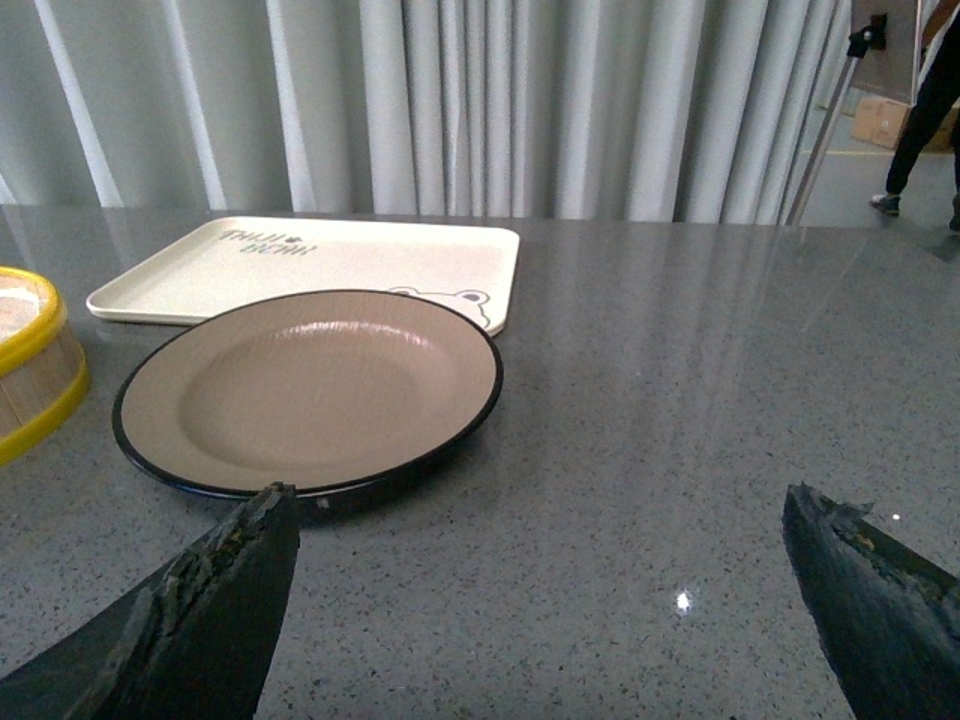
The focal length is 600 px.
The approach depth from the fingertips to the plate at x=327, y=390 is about 26.0 cm.
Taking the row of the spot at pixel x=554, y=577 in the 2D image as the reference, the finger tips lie above it.
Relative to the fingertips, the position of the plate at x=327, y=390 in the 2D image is higher.
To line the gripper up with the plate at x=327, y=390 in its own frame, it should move 11.0 cm left and 14.3 cm down.
